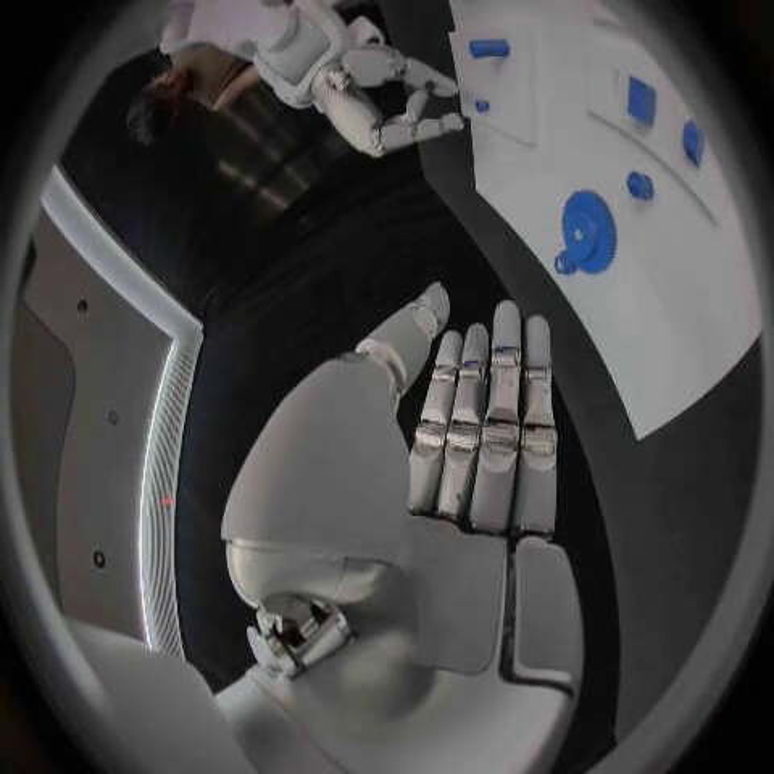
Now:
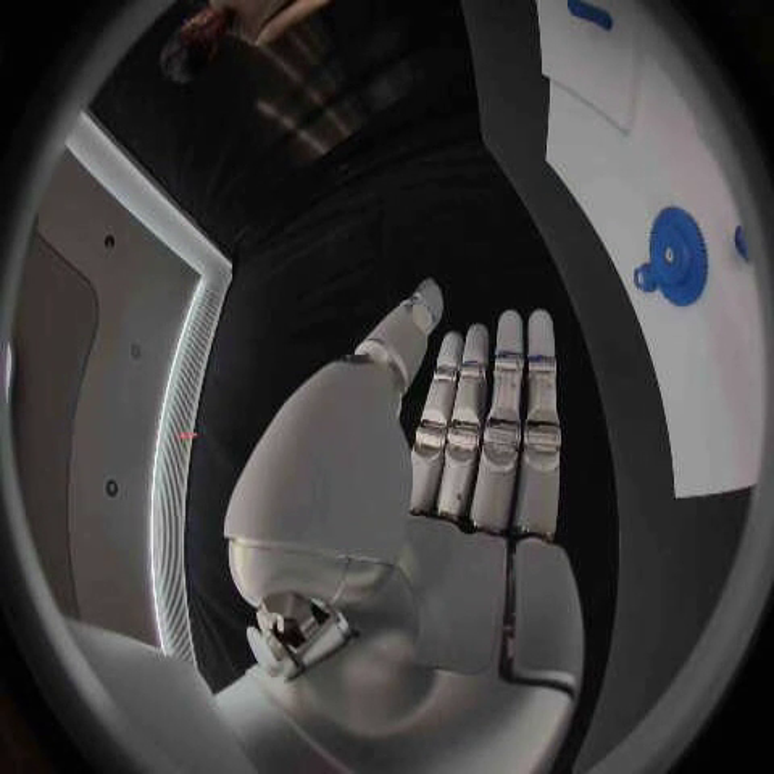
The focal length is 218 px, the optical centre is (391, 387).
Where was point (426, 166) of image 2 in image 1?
[379, 210]
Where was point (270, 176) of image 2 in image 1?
[234, 236]
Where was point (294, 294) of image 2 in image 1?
[265, 348]
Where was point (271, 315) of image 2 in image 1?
[244, 371]
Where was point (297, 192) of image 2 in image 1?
[261, 249]
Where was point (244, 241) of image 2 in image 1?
[213, 302]
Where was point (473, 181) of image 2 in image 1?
[423, 217]
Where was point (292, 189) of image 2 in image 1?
[256, 247]
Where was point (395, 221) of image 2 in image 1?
[355, 267]
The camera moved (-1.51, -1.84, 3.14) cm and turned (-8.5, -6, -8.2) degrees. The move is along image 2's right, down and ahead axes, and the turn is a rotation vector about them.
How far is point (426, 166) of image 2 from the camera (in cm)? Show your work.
Same point in image 1: (379, 210)
Lens distortion: too large to triangulate
Depth by eye ≈ 78.6 cm
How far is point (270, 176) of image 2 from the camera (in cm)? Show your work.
Same point in image 1: (234, 236)
Lens distortion: too large to triangulate
Depth by eye ≈ 88.1 cm
